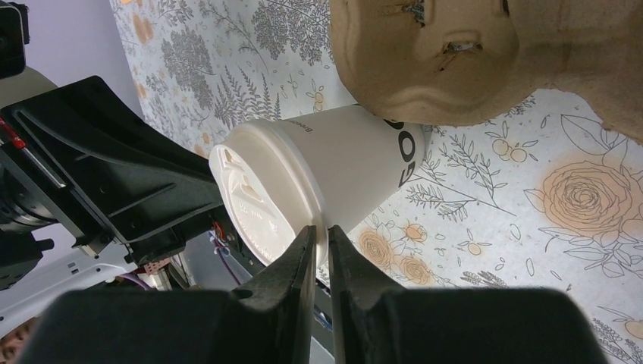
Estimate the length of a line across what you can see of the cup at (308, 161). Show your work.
Real size ≈ 7.0 cm
Edge pixels: (268, 120), (363, 217)
Size in pixels = sqrt((363 - 268)^2 + (217 - 120)^2) = 136 px
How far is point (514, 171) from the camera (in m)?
0.187
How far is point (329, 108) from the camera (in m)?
0.276
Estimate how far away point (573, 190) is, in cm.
16.9
